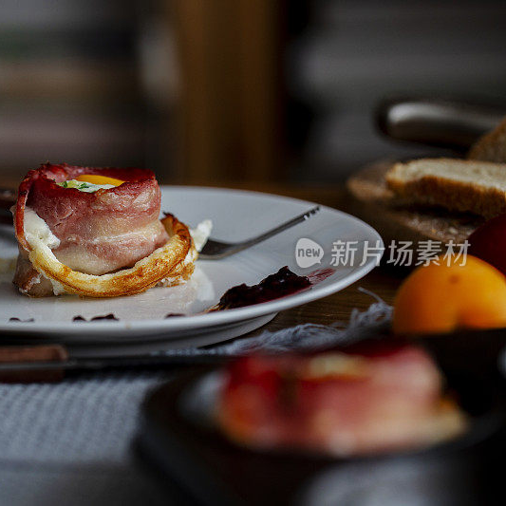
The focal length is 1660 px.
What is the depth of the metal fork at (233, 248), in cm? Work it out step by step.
Endpoints: (200, 250), (316, 213)
Physical size ≈ 6.4 cm
Size in the image = √((316 − 200)² + (250 − 213)²) = 122 px
Distance = focal length × physical size / size in the image = 1660 × 6.4 / 122 = 87.1 cm
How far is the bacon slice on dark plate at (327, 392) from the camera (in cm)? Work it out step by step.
Endpoints: (218, 421), (453, 399)
Physical size ≈ 7.6 cm
Size in the image = √((453 − 218)² + (421 − 399)²) = 236 px
Distance = focal length × physical size / size in the image = 1660 × 7.6 / 236 = 53.5 cm
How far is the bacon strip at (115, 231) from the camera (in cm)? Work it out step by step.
Endpoints: (15, 231), (190, 231)
Physical size ≈ 8.5 cm
Size in the image = 190 − 15 = 175 px
Distance = focal length × physical size / size in the image = 1660 × 8.5 / 175 = 80.6 cm
